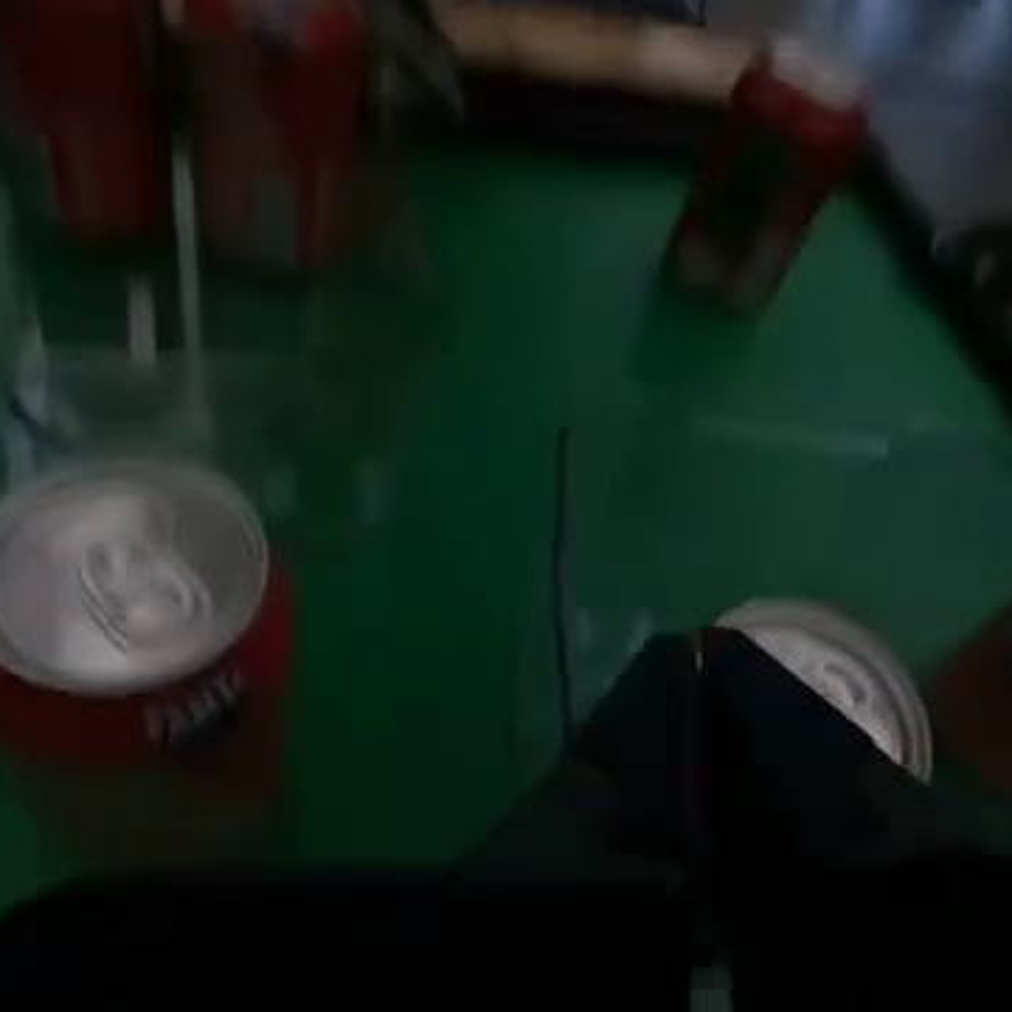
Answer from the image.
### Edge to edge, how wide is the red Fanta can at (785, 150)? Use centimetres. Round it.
6

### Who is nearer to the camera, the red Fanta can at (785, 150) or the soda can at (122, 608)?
soda can

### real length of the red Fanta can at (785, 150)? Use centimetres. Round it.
12

